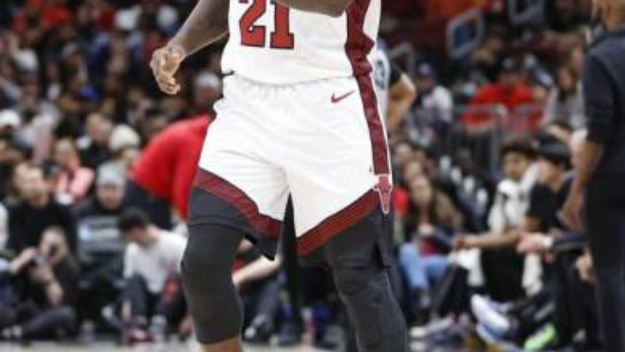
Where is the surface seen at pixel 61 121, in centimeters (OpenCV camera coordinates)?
(-212, -46, 1855)

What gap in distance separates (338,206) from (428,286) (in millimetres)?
9929

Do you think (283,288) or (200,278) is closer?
(200,278)

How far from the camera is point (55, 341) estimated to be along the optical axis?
50.9 feet

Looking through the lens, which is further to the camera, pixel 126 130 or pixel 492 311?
pixel 126 130

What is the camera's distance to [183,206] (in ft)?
43.0

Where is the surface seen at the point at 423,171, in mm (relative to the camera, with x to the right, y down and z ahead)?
(843, -37, 16603)

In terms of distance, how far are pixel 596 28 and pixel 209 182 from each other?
4173 millimetres

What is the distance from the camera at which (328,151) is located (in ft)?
20.0

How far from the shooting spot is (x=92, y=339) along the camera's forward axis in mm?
15690

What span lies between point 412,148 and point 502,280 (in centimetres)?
268

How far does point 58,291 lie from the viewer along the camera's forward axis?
622 inches

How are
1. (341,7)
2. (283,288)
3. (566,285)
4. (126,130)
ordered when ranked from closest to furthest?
(341,7) → (566,285) → (283,288) → (126,130)

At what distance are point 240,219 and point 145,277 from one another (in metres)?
9.52

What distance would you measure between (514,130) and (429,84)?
266cm

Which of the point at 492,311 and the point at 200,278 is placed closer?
the point at 200,278

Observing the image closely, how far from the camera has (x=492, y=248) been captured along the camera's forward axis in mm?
14252

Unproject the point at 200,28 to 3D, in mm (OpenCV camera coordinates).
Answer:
(-328, -431, 6368)

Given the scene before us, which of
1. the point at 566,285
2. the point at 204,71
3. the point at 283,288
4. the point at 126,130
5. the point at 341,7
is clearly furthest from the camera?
the point at 204,71

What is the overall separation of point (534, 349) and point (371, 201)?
286 inches

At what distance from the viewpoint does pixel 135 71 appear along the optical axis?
21573mm

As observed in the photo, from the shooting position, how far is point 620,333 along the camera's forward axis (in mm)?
9823

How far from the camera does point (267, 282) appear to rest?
589 inches
